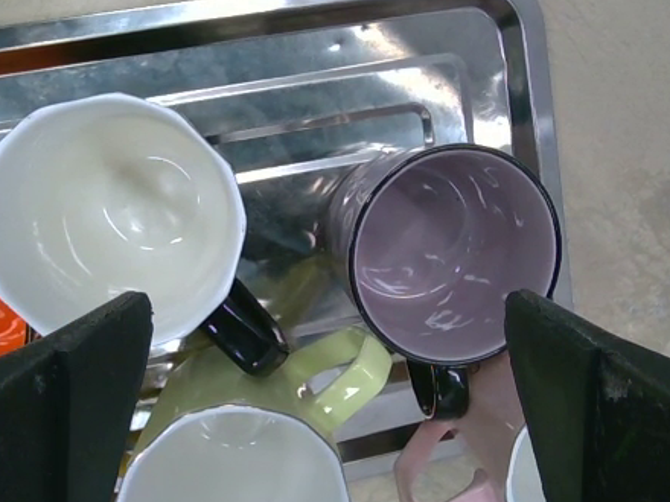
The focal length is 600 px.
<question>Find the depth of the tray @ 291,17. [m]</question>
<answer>0.292 metres</answer>
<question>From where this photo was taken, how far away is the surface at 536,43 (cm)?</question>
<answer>31.1 centimetres</answer>
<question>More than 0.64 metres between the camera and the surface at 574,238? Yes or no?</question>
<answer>no</answer>
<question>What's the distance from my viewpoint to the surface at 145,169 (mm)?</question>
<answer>283 millimetres</answer>
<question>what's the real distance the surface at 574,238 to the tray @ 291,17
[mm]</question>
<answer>198 millimetres</answer>
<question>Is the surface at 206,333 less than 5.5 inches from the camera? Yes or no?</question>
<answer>no</answer>
